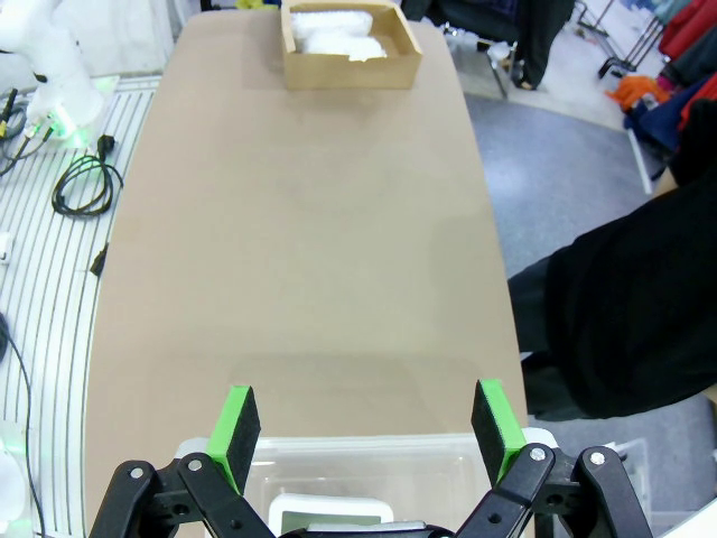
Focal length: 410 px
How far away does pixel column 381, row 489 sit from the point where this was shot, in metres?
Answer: 0.461 m
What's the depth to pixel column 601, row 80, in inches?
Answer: 100.6 in
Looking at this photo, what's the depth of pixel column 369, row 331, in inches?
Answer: 21.1 in
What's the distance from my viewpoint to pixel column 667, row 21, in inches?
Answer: 90.1 in
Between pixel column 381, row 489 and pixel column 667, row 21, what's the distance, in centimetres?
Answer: 407.9 cm
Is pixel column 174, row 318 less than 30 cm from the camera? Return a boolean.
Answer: False
